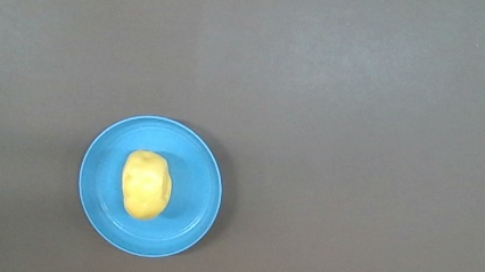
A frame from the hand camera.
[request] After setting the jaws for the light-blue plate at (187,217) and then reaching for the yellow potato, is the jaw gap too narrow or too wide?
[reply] too wide
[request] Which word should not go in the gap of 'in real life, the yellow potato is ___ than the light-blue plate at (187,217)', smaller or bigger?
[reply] bigger
